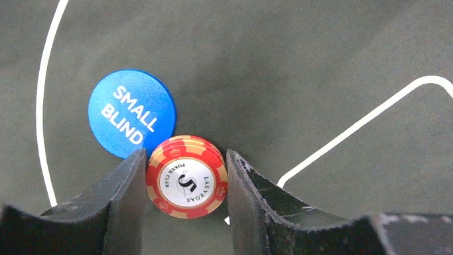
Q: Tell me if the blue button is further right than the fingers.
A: No.
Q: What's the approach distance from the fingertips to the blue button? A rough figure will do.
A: 27mm.
